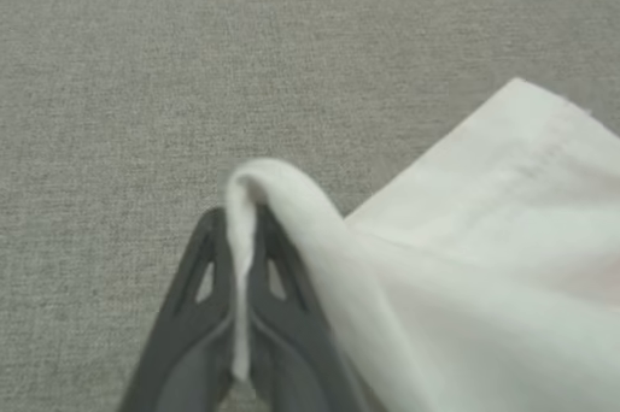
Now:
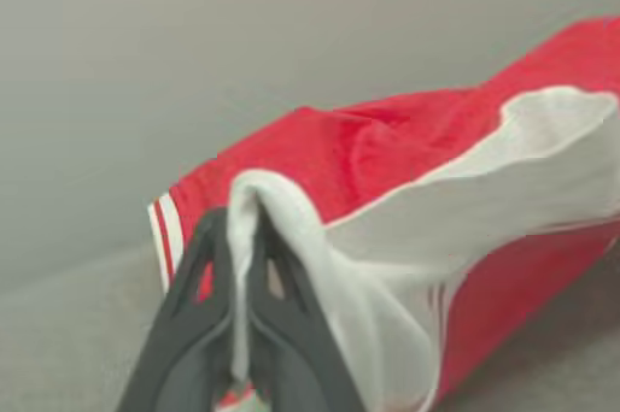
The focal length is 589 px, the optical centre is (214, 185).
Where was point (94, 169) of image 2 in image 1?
out of view
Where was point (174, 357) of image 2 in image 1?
on the gripper
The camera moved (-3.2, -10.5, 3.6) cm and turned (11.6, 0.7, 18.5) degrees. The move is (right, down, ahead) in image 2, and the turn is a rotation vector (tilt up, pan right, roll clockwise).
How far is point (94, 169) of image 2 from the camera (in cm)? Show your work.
In image 1: out of view, so can't triangulate
Depth by eye ≈ 54.5 cm
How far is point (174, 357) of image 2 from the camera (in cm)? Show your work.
In image 1: it moves with the camera, so can't triangulate
Depth by eye ≈ 7.6 cm
